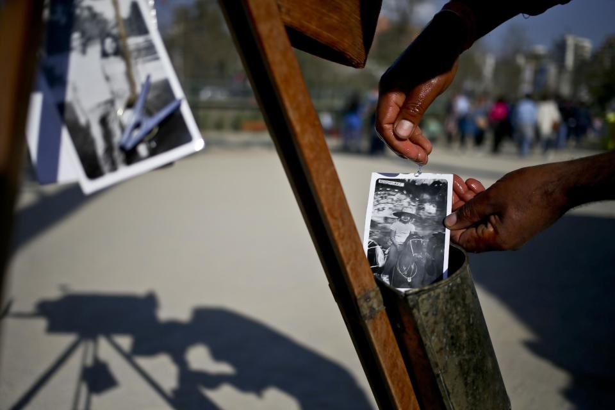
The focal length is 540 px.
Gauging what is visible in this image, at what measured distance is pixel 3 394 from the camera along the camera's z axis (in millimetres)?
2918

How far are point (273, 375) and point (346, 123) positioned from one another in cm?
1194

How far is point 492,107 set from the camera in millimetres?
15969

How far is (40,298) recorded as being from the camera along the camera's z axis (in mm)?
4324

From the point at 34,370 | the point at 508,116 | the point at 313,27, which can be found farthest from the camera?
the point at 508,116

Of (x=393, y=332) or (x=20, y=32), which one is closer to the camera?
(x=20, y=32)

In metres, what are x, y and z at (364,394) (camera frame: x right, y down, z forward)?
(0.31, 1.03, 2.92)

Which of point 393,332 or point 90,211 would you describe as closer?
point 393,332

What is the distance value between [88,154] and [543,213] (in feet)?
3.63

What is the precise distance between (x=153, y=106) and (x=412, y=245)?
0.84m

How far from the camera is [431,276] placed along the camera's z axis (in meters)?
1.16

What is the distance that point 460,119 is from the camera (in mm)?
15211

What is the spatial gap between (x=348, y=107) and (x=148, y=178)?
21.2 ft

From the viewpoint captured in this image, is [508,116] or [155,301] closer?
[155,301]

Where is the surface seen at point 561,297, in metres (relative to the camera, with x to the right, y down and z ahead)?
(1.98, 0.72, 4.20)

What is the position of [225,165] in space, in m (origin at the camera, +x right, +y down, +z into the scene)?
(-1.83, -0.88, 11.96)

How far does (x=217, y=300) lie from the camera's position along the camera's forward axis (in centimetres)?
422

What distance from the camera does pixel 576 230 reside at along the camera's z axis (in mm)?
6246

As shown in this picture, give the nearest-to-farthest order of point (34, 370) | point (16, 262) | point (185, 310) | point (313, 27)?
point (313, 27) < point (34, 370) < point (185, 310) < point (16, 262)

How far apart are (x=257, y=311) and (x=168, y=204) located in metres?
4.15

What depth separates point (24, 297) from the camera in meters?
4.35

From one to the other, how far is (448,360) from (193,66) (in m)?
24.3

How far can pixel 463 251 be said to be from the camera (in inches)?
47.4
